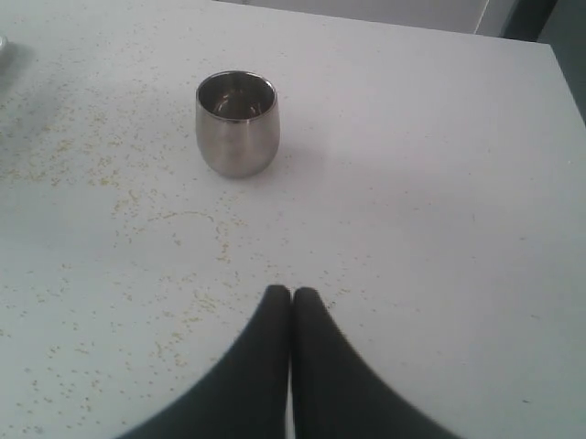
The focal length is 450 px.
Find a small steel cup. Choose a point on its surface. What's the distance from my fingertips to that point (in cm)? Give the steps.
Where the fingertips would meet: at (289, 319), depth: about 12.0 cm
Small steel cup: at (236, 107), depth: about 40.6 cm
Ahead = object depth - fingertip depth = 40.6 - 12.0 = 28.6 cm
Right of the fingertips: about -4.9 cm
Down from the fingertips: about -11.5 cm
Straight-line distance = sqrt(ahead^2 + right^2 + down^2) = sqrt(28.6^2 + (-4.9)^2 + (-11.5)^2) = 31.2 cm
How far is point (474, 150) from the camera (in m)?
0.456
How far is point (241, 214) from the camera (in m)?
0.389
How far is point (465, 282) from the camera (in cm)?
35.8
